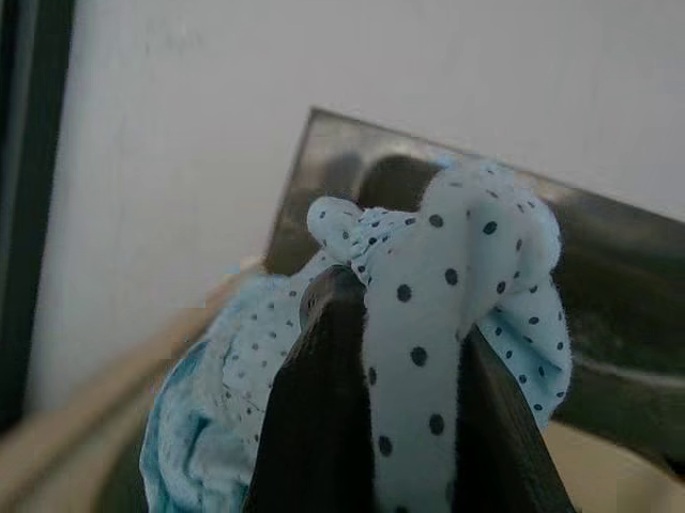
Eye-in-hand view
2 inches — is the surface at (169,456) closer than that to the camera?
[A] Yes
[B] No
[B]

Depth-wise, which is further back, the surface at (474,70) or the surface at (352,387)?
[A] the surface at (474,70)
[B] the surface at (352,387)
[A]

Verify: the surface at (425,239) has smaller depth from the camera than the surface at (602,100).
[A] Yes
[B] No
[A]

Report the depth value at the surface at (183,183).
[A] 20.3 inches
[B] 9.9 inches
[C] 42.0 inches
[A]

Please tell me the depth of the surface at (219,104) as seen from the camera.
[A] 42.6 inches
[B] 92.5 inches
[C] 19.6 inches
[D] 201.1 inches
[C]

Calculate the distance from the surface at (169,456) to the surface at (183,183).
[A] 51.0 inches
[B] 29.0 inches
[C] 9.4 inches
[D] 16.5 inches
[D]

If I drew a straight line from the surface at (352,387) to the surface at (219,104), how long would it be?
[A] 19.5 inches
[B] 13.5 inches
[C] 9.4 inches
[A]

